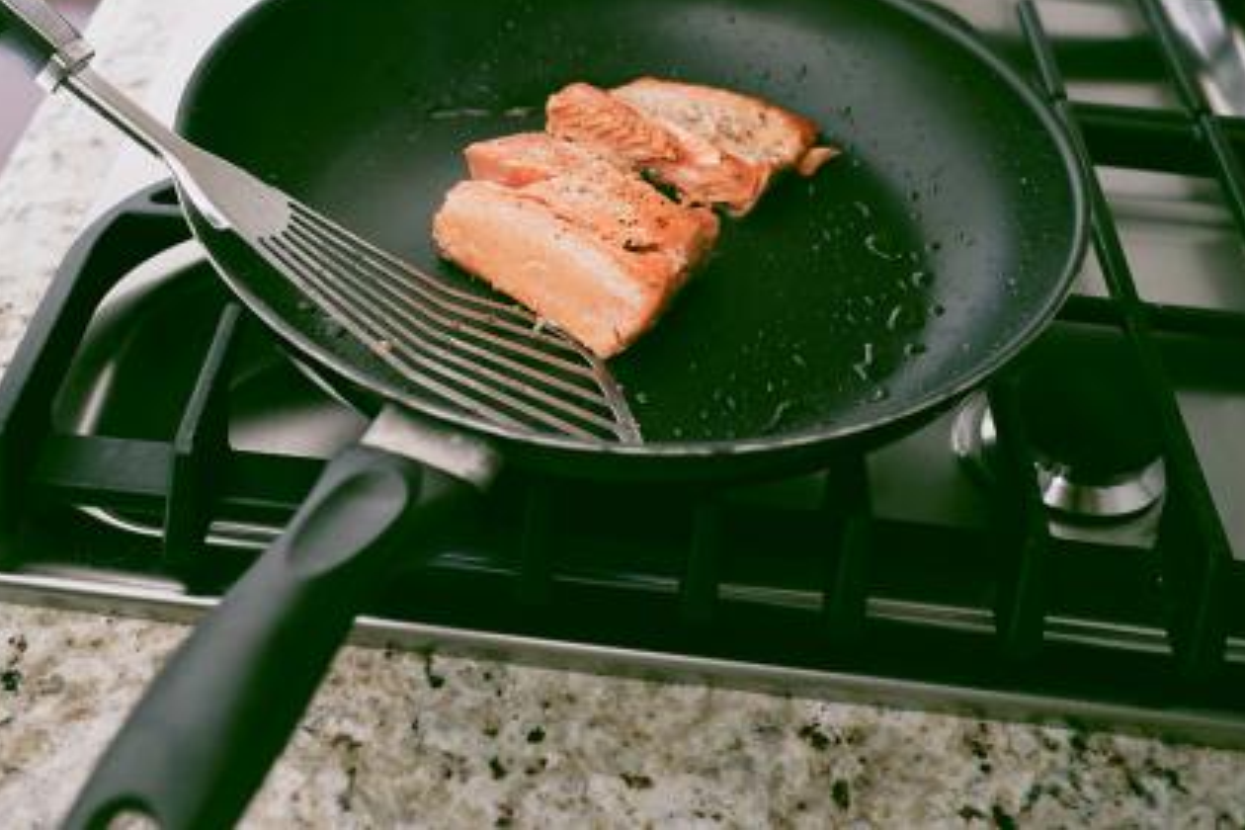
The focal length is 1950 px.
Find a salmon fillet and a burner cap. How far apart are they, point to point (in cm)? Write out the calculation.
Salmon fillet: at (692, 137), depth ≈ 63.4 cm
Burner cap: at (1077, 428), depth ≈ 53.3 cm
Gap in the image plane ≈ 12.8 cm
Depth gap = 63.4 - 53.3 = 10.1 cm
Straight-line distance = √(gap in the image plane² + depth gap²) = √(12.8² + 10.1²) = 16.3 cm
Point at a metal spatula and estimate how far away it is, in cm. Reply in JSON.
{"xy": [229, 197], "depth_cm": 55.7}
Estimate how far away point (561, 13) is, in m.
0.692
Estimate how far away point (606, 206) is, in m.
0.622
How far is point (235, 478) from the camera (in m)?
0.522
